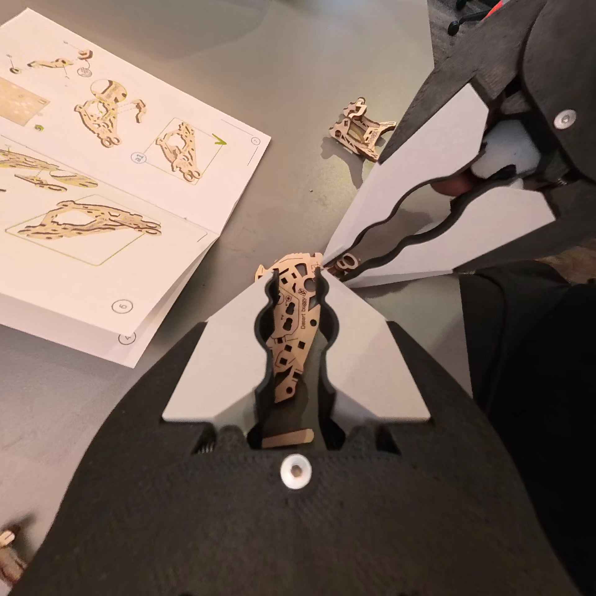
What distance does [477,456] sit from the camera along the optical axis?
5.5 cm

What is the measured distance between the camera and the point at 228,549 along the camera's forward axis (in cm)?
4.0

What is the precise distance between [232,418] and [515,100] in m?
0.146

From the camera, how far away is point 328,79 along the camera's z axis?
0.724ft

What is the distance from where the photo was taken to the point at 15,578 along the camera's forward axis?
0.303 ft

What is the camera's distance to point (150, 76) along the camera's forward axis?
169 mm

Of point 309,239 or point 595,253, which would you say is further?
point 595,253

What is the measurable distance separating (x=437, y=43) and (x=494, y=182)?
7.874 feet

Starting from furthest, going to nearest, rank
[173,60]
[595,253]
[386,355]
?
[595,253] > [173,60] > [386,355]

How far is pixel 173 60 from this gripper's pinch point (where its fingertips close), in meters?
0.180

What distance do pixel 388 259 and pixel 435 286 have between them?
8.3 cm

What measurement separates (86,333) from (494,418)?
276 millimetres

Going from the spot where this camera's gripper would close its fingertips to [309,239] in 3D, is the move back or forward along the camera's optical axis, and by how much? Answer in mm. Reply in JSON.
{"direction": "forward", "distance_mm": 21}

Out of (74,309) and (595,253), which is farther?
(595,253)

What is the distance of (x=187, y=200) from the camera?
15.3 cm

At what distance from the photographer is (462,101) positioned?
99 mm

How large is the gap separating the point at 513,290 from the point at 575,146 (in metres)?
0.209

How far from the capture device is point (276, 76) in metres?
0.203

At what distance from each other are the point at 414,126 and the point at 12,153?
19.4 centimetres

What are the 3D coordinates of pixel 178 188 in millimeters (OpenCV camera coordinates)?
(-74, -67, 153)

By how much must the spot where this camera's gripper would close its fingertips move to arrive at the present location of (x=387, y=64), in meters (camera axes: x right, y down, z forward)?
(0.090, -0.220, 0.100)

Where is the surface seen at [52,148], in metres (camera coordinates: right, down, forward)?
(-0.135, -0.082, 0.138)

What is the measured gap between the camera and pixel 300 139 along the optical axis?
0.194 m

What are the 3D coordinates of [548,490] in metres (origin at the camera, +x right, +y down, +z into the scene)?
(0.162, 0.124, 0.161)

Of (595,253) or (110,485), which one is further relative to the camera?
(595,253)

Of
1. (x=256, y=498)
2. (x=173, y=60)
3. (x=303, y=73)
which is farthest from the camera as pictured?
(x=303, y=73)

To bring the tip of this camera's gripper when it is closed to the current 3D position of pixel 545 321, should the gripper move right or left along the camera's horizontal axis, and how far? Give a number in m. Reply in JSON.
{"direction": "right", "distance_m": 0.223}
